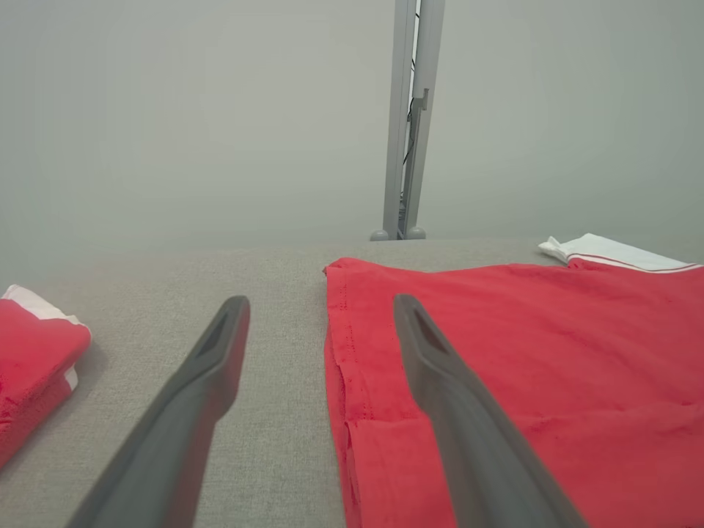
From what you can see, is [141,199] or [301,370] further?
[141,199]

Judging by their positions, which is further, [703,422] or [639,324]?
[639,324]

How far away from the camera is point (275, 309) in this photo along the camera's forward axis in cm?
33.1

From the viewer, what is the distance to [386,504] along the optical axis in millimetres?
180

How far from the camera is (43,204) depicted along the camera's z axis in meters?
0.689

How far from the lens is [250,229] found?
0.742m

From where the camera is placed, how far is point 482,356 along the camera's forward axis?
10.83 inches

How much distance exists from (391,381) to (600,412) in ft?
0.442

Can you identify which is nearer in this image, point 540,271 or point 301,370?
point 301,370

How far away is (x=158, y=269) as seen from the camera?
1.326ft

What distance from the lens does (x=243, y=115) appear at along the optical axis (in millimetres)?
626

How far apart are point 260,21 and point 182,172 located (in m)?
0.294

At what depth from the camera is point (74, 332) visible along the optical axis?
254 mm

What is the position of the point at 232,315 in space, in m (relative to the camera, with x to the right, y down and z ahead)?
(-0.031, 0.013, 0.091)

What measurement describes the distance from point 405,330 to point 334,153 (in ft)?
2.026

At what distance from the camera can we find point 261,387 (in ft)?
0.831

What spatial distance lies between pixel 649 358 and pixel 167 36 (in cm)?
72.8

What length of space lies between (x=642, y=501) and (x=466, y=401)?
0.671ft

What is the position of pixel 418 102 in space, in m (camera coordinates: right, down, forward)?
(0.114, -0.280, 0.641)

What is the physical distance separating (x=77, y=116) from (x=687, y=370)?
0.878m

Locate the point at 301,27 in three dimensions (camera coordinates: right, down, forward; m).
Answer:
(-0.078, -0.368, 0.564)

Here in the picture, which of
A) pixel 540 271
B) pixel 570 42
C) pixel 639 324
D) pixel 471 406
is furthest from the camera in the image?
pixel 570 42

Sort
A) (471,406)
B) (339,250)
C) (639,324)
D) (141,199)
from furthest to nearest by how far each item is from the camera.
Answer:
(141,199) > (339,250) > (639,324) > (471,406)
